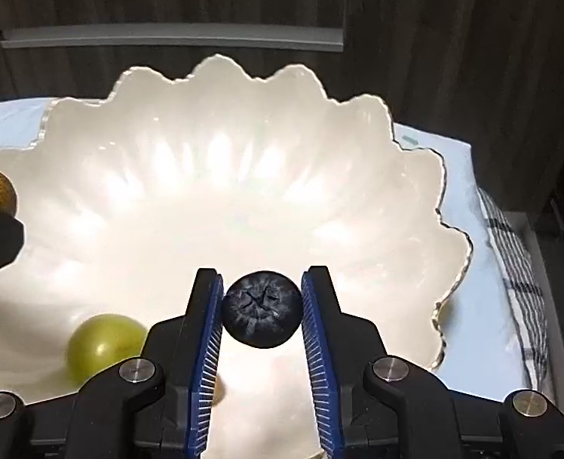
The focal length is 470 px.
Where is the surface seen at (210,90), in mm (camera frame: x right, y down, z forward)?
(-52, -100, 324)

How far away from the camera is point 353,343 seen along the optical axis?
0.298 ft

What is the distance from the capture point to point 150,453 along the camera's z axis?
0.07 metres

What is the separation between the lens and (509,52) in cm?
58.5

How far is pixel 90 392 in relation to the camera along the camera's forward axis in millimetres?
71

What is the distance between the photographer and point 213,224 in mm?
308

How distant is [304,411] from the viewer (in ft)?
0.70

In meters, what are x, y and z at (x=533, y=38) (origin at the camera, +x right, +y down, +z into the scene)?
(0.369, -0.261, 0.559)

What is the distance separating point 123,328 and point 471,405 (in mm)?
170

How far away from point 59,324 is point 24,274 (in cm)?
3.9

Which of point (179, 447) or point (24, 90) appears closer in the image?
point (179, 447)

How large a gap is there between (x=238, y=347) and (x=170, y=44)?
20.86 inches

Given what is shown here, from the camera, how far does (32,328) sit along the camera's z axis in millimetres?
236

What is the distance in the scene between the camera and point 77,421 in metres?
0.06

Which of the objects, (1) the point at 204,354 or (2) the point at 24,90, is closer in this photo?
(1) the point at 204,354

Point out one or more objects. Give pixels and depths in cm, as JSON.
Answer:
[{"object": "green fruit", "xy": [103, 346], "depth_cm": 19.7}, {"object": "dark blueberry", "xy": [262, 308], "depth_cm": 11.7}]

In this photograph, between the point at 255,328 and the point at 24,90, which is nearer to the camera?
the point at 255,328

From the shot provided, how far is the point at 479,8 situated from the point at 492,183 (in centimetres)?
34.1
